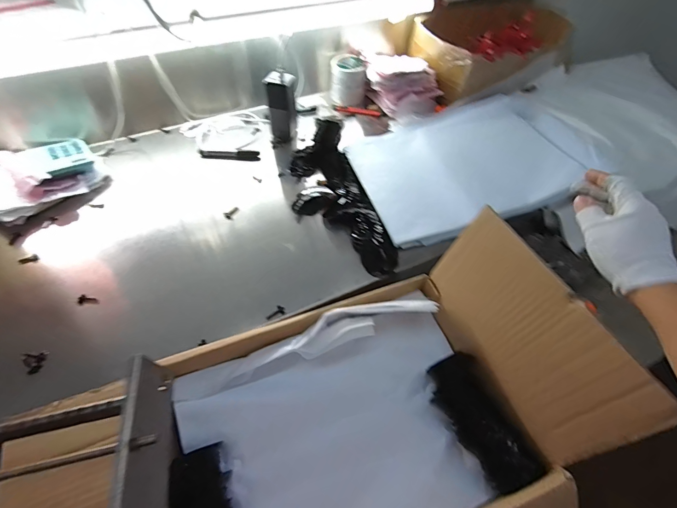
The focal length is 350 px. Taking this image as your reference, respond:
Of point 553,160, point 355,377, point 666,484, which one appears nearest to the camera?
point 355,377

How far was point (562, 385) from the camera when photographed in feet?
1.216

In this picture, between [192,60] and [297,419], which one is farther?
[192,60]

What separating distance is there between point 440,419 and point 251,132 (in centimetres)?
72.2

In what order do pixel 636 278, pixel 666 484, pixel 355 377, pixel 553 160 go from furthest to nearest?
1. pixel 666 484
2. pixel 553 160
3. pixel 355 377
4. pixel 636 278

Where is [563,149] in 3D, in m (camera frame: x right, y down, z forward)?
(0.439, -0.204, 0.667)

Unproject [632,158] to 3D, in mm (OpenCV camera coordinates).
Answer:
(544, -178, 632)

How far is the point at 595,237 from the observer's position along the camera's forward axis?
32.9 cm

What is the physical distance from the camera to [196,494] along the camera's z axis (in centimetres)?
37.5

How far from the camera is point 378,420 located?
1.520 feet

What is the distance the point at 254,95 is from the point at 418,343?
2.603 feet

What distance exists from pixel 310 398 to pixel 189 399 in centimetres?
15.6

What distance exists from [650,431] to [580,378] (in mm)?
63

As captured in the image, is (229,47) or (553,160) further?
(229,47)

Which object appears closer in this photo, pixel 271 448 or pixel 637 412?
pixel 637 412

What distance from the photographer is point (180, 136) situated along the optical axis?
816 millimetres

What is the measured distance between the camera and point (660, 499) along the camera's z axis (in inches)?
30.50

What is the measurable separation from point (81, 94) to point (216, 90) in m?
0.295

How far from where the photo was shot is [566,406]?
369 mm

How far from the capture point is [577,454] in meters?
0.367

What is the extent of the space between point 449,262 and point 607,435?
244mm

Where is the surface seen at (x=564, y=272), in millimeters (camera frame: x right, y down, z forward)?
(439, 36, 668)

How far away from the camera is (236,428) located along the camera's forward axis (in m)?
0.445
